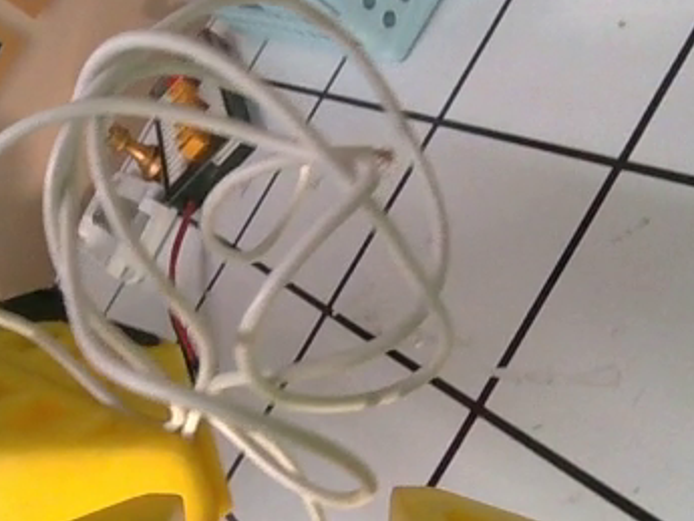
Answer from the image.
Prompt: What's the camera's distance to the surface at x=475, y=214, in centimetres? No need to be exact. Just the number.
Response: 33

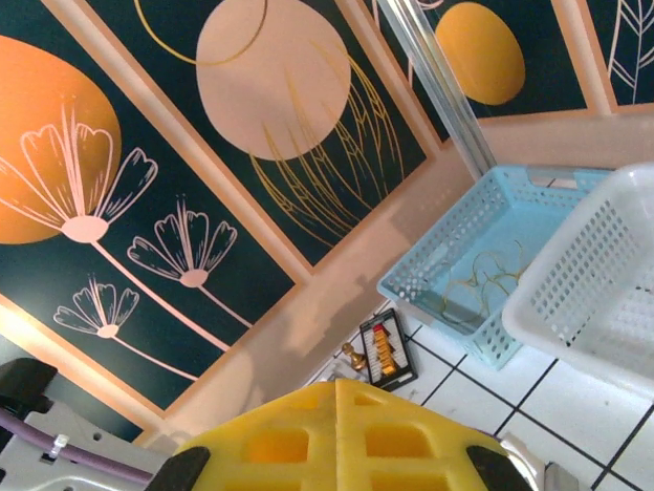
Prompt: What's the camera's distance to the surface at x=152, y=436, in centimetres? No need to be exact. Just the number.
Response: 69

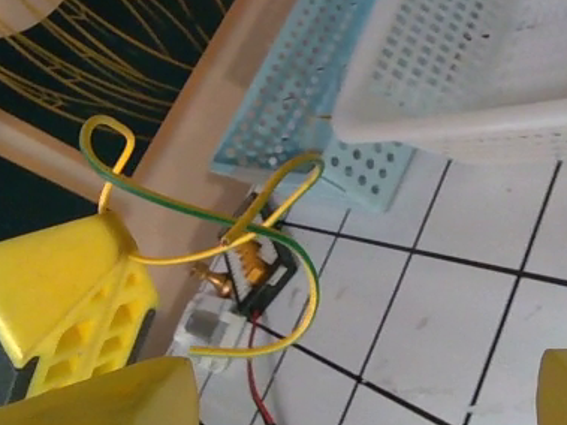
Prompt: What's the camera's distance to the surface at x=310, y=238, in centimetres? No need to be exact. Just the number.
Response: 56

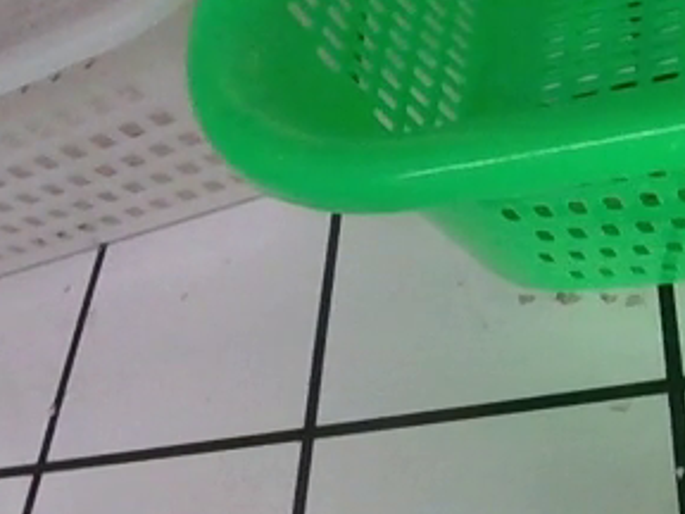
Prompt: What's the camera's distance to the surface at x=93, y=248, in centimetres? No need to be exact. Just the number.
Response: 35

